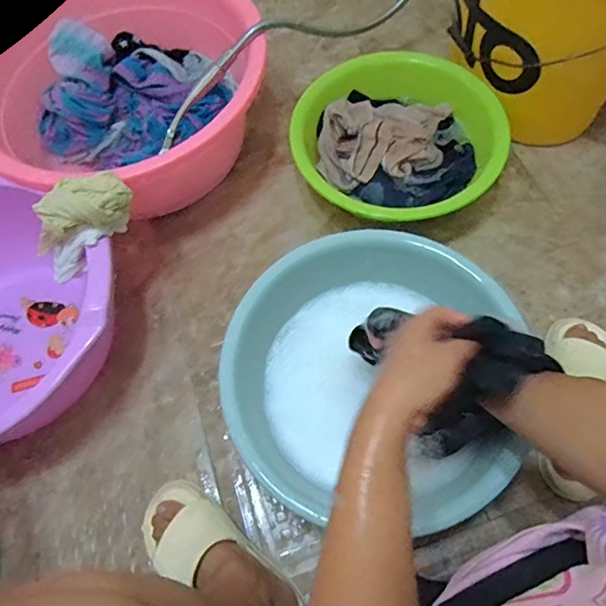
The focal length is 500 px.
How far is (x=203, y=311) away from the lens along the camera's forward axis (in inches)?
31.10

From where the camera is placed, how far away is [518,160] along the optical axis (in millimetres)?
861

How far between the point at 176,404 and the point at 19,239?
1.251 ft

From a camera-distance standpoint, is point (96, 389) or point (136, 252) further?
point (136, 252)

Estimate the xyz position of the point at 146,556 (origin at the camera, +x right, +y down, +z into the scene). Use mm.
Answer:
(-207, 336, 663)

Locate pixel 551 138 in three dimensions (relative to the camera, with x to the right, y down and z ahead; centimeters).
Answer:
(41.7, -27.7, 83.9)

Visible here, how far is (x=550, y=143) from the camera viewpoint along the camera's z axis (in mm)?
848

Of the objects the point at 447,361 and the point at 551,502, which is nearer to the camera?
the point at 447,361

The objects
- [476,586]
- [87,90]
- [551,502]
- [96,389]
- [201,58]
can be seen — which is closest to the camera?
[476,586]

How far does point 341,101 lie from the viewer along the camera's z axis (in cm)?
82.6

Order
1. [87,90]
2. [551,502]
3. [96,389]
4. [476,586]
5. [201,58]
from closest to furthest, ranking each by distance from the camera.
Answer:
[476,586] < [551,502] < [96,389] < [87,90] < [201,58]

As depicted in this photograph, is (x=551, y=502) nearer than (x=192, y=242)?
Yes

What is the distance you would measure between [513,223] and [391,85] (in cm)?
30.2

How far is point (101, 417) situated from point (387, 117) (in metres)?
0.643

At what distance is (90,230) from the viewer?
2.104ft

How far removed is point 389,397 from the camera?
0.361 metres

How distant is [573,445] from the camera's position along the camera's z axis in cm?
38.4

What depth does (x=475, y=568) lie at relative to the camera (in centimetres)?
35.4

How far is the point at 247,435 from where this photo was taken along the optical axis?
0.593 m

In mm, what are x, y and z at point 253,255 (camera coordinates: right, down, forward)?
(-81, -77, 822)

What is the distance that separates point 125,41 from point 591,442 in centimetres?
93.8

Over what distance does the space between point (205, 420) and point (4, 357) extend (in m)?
0.326

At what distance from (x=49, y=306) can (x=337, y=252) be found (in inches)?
18.51
